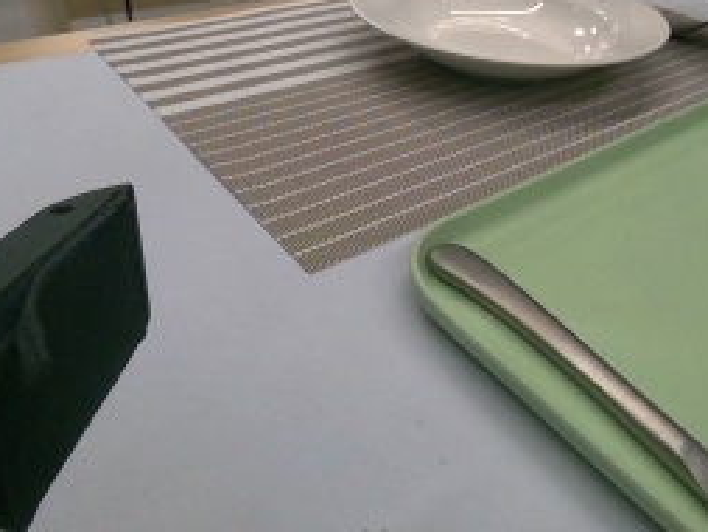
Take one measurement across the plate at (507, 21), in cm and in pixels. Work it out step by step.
True size ~ 19.7 cm
Edge pixels: (355, 7), (666, 38)
Size in the image = sqrt((666 - 355)**2 + (38 - 7)**2) = 313 px
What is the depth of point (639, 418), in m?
0.175
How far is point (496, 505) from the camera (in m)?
0.163
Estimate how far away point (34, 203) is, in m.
0.260
